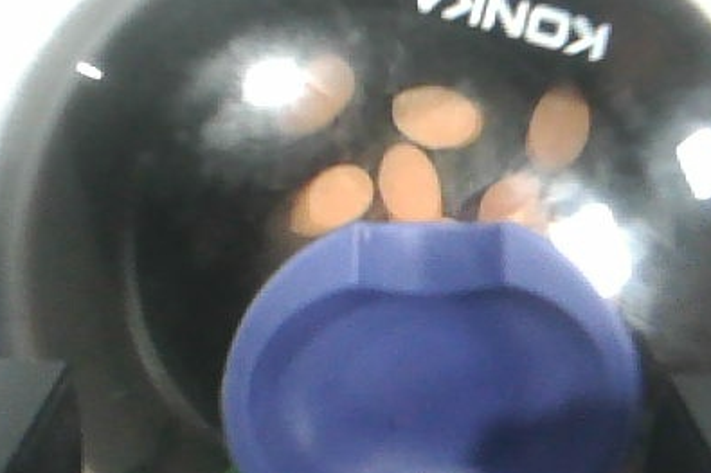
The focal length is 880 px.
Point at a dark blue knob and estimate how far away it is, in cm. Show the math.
Pixel: (432, 382)
Endpoints: (223, 393), (637, 407)
Size in pixels = sqrt((637 - 223)^2 + (407 - 393)^2) = 414 px
Real size ≈ 6.1 cm
Depth = focal length * real size / size in pixels = 880 * 6.1 / 414 = 13.0 cm
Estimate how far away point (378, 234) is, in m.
0.127
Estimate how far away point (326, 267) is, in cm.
12.6
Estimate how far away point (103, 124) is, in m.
0.190
